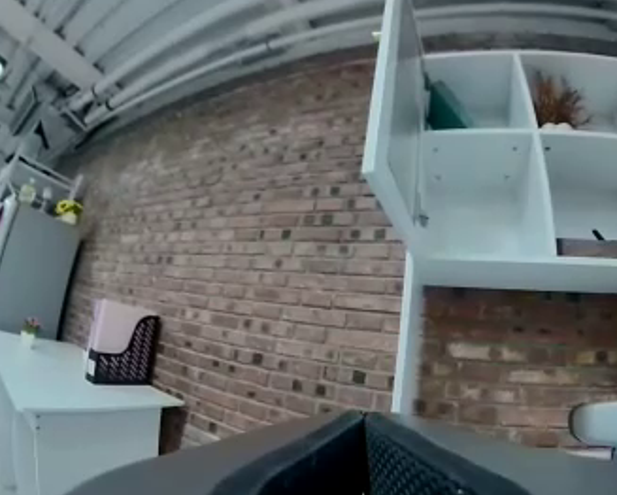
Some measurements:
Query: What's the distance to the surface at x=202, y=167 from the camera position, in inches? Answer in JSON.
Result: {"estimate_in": 58.7}
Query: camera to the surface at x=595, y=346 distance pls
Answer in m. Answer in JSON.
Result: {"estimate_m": 0.517}
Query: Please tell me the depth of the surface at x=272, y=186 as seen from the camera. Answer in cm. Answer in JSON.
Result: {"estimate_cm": 121.3}
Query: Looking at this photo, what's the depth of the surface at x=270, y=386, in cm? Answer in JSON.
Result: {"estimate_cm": 91.0}
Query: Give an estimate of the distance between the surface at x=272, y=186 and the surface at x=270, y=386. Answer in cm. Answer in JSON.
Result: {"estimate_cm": 78.6}
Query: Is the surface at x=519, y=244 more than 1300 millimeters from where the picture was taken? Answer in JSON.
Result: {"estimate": false}
